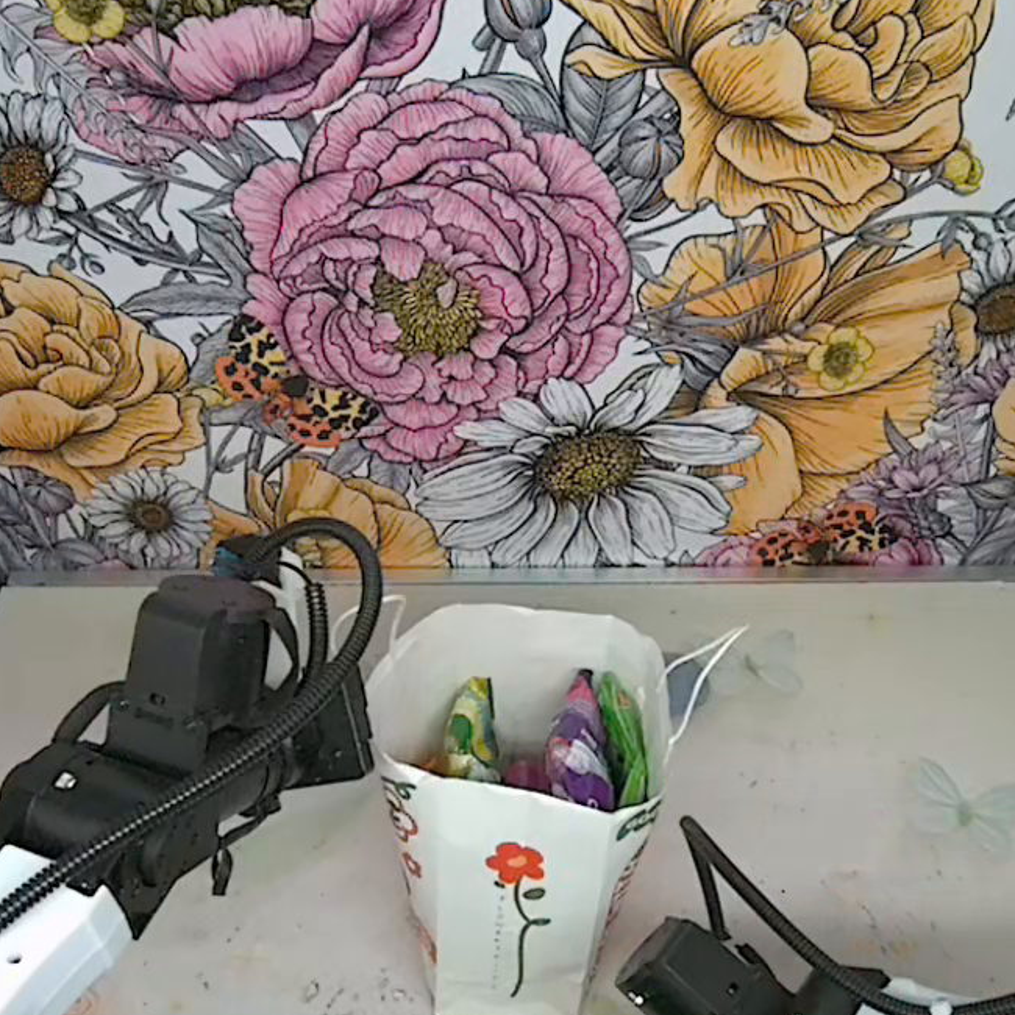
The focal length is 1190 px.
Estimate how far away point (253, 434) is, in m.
1.130
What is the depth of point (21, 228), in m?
0.968
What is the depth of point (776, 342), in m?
1.065
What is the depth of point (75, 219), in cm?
96.5
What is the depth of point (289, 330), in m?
1.043
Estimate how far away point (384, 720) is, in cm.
83.0
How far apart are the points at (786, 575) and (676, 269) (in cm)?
39.7
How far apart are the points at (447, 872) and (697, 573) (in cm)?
60.3
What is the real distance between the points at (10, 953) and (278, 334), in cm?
71.4
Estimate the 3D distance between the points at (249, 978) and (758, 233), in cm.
73.8
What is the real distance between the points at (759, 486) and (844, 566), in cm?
16.0
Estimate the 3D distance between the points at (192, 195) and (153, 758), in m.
0.591
